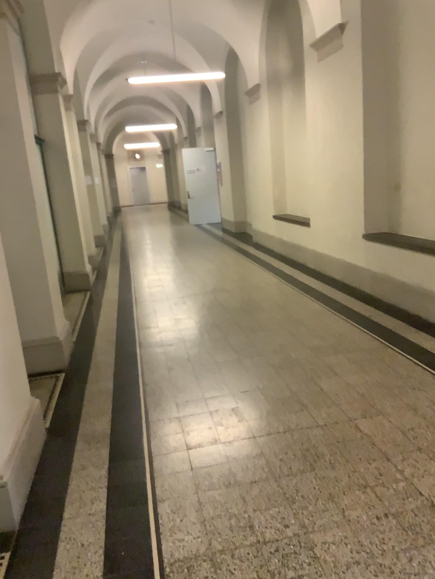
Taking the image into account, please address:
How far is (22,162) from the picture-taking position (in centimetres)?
383

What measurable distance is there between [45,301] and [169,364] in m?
1.16

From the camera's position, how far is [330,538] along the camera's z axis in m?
2.02

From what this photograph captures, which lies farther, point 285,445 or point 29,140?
point 29,140

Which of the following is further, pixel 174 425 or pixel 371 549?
pixel 174 425

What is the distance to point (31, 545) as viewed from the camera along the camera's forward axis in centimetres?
212

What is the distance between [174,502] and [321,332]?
2.54 m

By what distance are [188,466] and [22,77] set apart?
10.8ft

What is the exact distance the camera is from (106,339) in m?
4.72

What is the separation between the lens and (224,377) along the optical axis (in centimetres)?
365

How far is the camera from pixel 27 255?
3953 millimetres

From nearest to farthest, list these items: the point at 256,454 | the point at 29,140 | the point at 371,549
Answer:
the point at 371,549 < the point at 256,454 < the point at 29,140

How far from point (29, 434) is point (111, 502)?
68cm

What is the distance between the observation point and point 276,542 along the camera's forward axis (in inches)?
79.6

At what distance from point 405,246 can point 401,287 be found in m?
0.43

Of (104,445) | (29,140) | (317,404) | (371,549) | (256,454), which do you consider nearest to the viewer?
(371,549)

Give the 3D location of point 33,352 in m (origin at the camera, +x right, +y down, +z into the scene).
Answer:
(-1.53, 0.59, 4.08)

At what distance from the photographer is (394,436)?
8.91ft

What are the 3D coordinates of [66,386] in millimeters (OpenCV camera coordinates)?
(-1164, 801, 3750)

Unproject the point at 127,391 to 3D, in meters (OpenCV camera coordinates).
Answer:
(-0.66, 0.79, 3.56)

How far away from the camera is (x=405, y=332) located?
4.29 metres

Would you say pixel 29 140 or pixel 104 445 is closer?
pixel 104 445

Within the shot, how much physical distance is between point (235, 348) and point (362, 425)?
1572 mm
